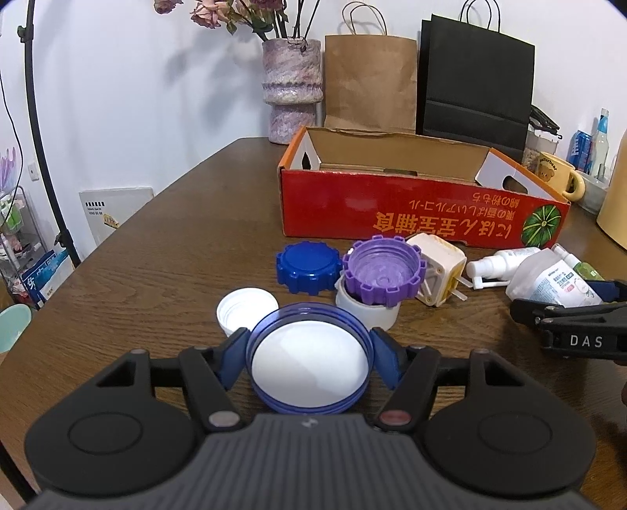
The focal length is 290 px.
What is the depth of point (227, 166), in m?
0.496
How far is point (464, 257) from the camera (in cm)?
20.2
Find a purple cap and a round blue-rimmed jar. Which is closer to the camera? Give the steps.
Purple cap: at (384, 270), depth: about 18.7 cm
Round blue-rimmed jar: at (323, 312), depth: about 15.8 cm
Compare the depths: 15.8 < 18.7
Answer: round blue-rimmed jar
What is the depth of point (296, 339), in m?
0.147
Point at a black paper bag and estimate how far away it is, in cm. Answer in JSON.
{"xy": [475, 73], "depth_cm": 45.3}
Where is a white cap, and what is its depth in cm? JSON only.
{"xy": [245, 307], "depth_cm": 19.2}
